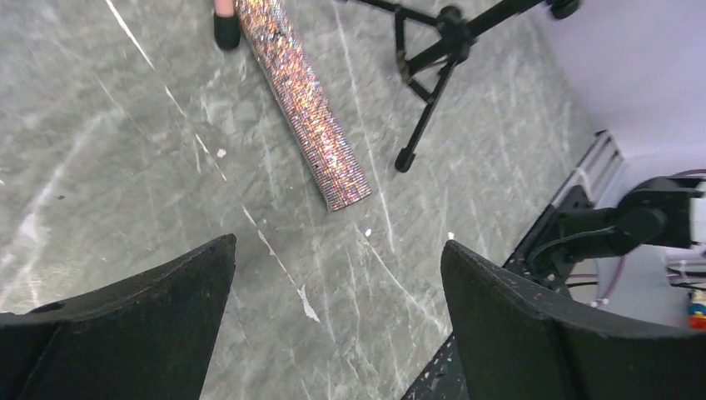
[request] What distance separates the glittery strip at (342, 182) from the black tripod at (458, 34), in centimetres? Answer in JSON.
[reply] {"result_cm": 16.3}
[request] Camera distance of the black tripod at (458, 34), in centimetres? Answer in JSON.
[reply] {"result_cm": 30.6}
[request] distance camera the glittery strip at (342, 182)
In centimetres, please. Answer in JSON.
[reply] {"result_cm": 28.5}
